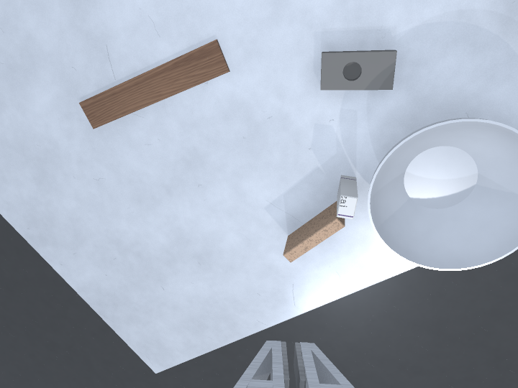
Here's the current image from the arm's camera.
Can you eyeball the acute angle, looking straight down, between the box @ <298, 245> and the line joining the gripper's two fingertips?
46 deg
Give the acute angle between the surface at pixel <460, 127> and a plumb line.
37 deg
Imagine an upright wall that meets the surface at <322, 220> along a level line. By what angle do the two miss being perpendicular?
90 deg
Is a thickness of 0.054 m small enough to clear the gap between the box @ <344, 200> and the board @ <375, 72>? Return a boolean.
true
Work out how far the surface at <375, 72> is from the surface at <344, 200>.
0.118 m
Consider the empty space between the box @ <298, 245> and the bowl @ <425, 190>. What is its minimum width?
0.028 m
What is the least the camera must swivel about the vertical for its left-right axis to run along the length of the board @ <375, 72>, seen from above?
2 deg
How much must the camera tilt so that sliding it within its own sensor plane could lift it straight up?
63 deg
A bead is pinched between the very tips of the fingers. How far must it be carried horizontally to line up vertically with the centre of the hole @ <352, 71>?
0.065 m
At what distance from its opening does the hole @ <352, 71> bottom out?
0.010 m
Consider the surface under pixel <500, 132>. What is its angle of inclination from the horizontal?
63 deg
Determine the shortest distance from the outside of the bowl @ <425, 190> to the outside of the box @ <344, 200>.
0.009 m
